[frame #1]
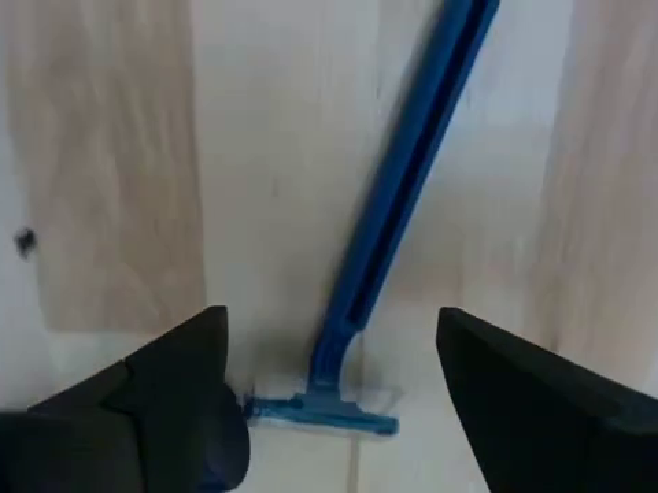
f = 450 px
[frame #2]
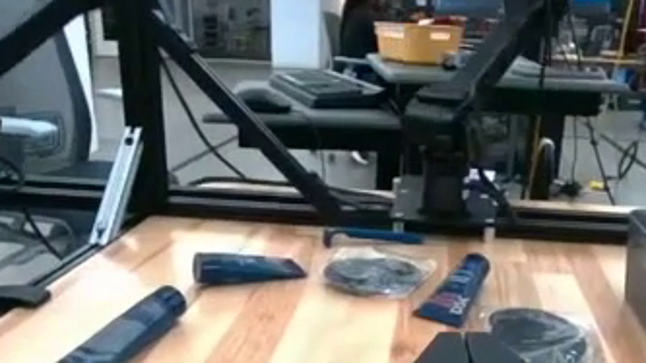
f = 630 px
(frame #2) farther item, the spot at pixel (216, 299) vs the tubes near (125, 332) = spot at pixel (216, 299)
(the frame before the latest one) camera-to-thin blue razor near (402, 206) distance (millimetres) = 114
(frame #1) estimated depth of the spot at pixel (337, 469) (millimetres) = 137
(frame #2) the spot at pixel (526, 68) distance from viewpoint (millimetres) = 1265
